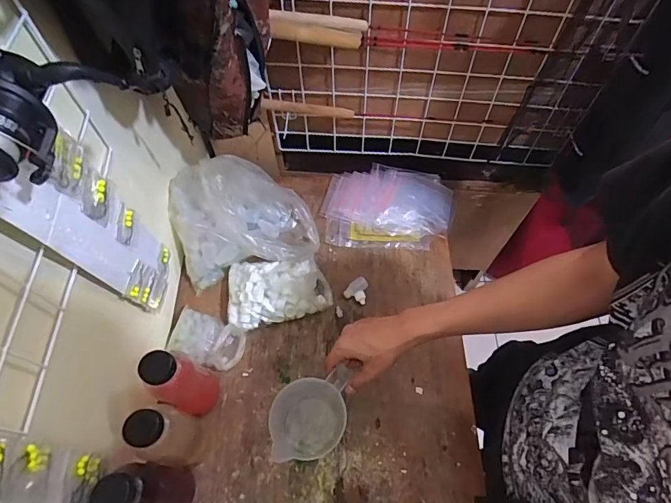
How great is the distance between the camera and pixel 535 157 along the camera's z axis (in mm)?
877

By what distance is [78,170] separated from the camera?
44.2 cm

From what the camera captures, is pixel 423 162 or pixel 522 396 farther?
pixel 423 162

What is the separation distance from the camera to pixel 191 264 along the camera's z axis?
2.497 feet

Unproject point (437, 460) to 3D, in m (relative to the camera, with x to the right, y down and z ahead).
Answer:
(0.156, 0.319, 0.642)

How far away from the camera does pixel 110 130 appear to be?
1.844 ft

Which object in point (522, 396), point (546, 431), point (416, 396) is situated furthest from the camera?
point (416, 396)

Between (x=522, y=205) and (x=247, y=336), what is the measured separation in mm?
719

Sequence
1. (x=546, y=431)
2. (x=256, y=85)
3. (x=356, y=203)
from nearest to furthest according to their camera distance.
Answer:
(x=546, y=431), (x=256, y=85), (x=356, y=203)

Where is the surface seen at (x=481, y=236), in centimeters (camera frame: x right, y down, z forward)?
(40.2, -4.0, 114.7)

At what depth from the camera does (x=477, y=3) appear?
0.619m

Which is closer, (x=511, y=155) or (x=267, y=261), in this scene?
(x=267, y=261)

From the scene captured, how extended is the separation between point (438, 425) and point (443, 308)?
239mm

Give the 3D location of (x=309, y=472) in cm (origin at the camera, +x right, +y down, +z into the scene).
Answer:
(-3.6, 32.7, 63.8)

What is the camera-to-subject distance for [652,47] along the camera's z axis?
1.967ft

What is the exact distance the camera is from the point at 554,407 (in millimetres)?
399

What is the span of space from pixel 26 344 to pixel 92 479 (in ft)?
0.565

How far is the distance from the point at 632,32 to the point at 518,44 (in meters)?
0.163

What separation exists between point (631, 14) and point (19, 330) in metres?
0.843

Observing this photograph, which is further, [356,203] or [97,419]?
[356,203]

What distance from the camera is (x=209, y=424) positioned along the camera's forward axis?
26.71 inches

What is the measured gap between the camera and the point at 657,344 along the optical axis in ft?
0.929

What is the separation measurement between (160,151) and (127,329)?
0.959 feet
